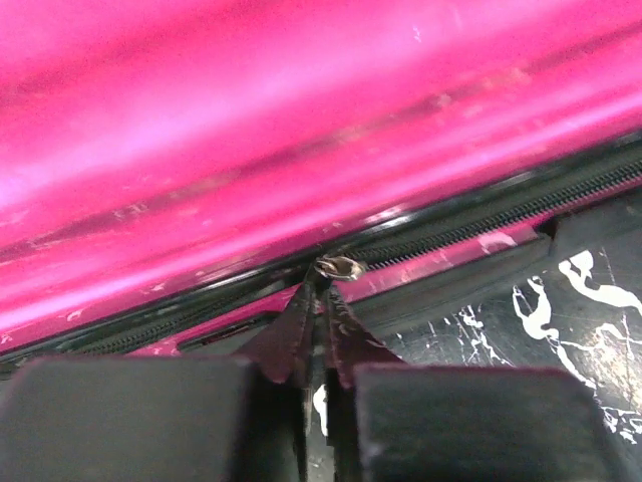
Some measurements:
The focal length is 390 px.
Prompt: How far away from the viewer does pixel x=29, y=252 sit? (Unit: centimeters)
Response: That's 9.6 centimeters.

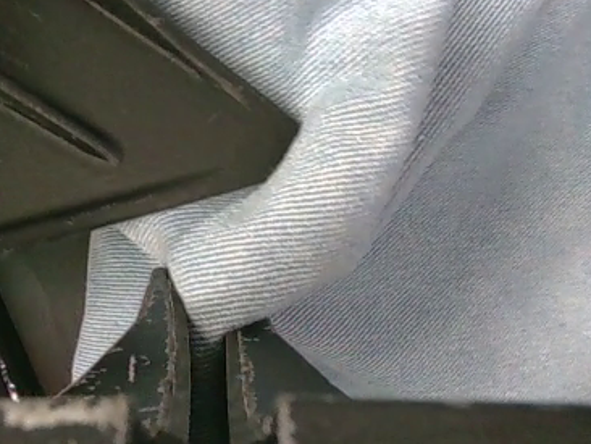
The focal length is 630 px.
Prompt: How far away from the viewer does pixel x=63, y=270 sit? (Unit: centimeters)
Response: That's 24.6 centimeters.

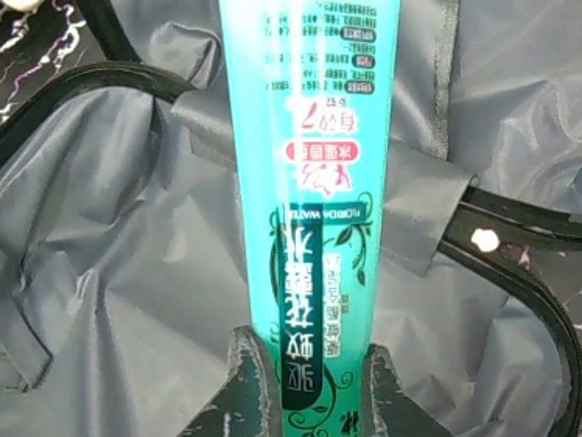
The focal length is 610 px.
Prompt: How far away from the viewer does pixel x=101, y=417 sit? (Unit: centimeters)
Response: That's 42.4 centimeters.

